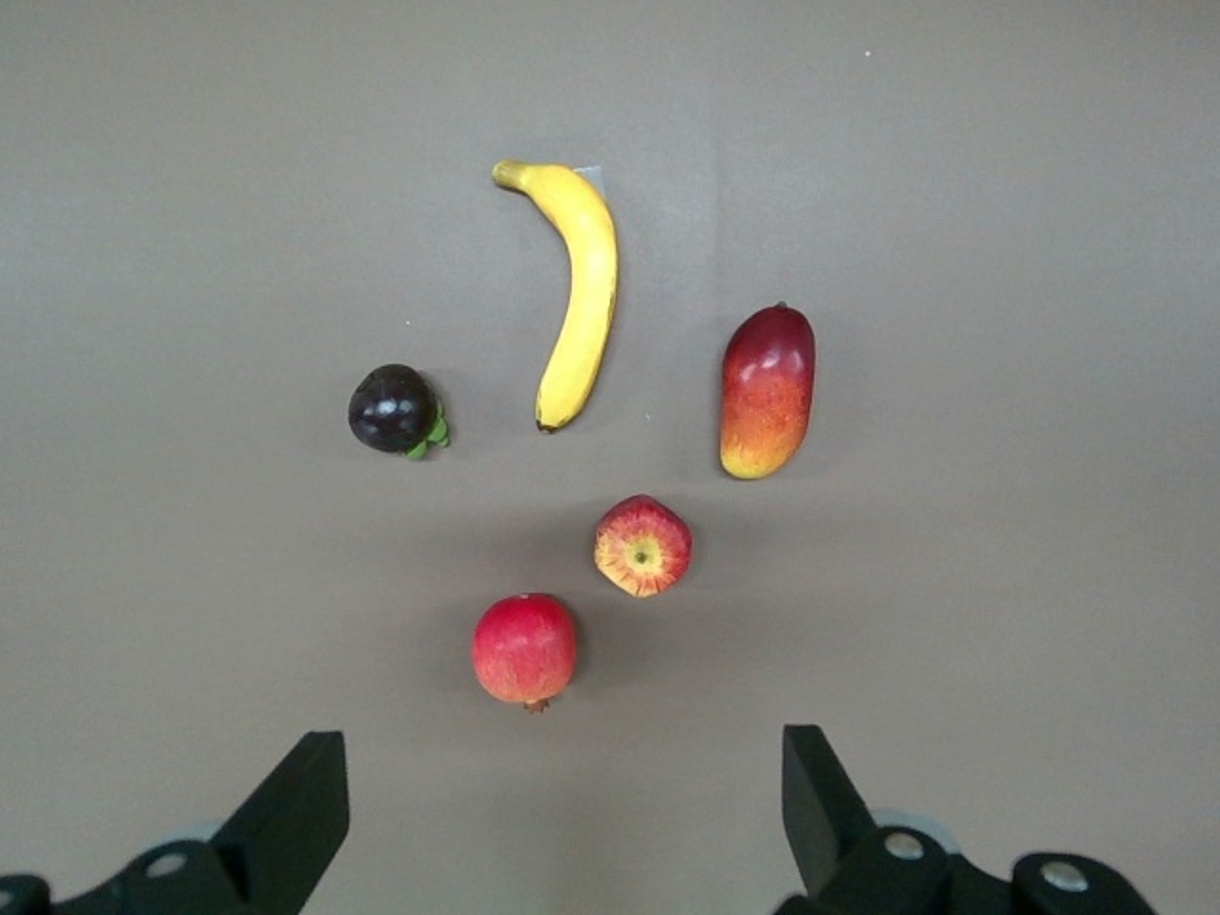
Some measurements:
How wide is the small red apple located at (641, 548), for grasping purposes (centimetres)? Roughly 6.7 cm.
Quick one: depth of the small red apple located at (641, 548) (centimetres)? Roughly 50.8 cm.
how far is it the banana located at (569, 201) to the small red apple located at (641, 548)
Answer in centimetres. I get 24.0 cm.
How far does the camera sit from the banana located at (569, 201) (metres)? Maybe 0.496 m.
